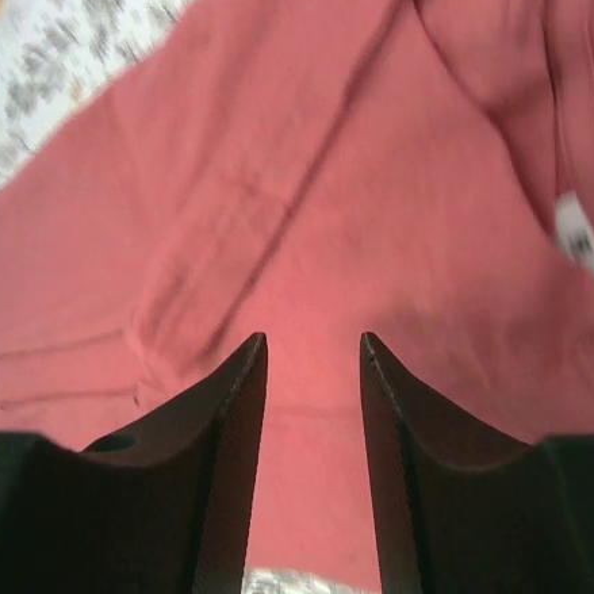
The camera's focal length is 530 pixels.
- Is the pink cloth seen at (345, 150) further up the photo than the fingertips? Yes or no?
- yes
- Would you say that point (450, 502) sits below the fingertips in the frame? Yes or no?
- yes
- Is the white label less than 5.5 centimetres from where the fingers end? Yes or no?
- no
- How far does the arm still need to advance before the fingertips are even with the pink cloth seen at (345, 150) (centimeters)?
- 7.5 centimetres
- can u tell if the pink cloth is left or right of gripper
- right
